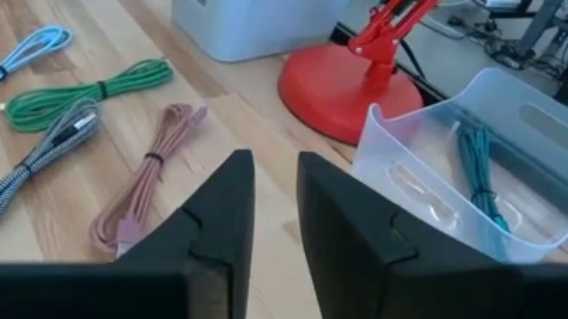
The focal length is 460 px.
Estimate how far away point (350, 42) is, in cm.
44.4
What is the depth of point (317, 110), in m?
0.427
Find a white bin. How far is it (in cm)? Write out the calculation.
Location: (280, 20)
Opposite edges: (172, 5), (347, 3)
Size in the image = sqrt((347 - 172)**2 + (5 - 3)**2) = 175 px
Actual size ~ 20.2 cm
Depth = focal length * actual size / size in the image = 460 * 20.2 / 175 = 53.1 cm
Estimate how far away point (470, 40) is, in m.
3.142
